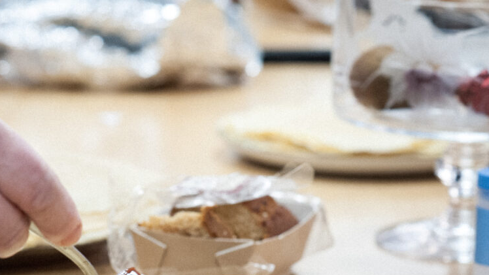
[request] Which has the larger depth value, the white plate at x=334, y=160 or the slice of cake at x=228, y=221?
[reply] the white plate
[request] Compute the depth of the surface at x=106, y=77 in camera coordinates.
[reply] 1.86 m
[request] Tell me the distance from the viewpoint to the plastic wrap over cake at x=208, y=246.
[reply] 0.97 m
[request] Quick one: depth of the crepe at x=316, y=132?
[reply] 1.41 m
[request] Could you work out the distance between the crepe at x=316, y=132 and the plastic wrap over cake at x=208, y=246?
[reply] 0.47 m
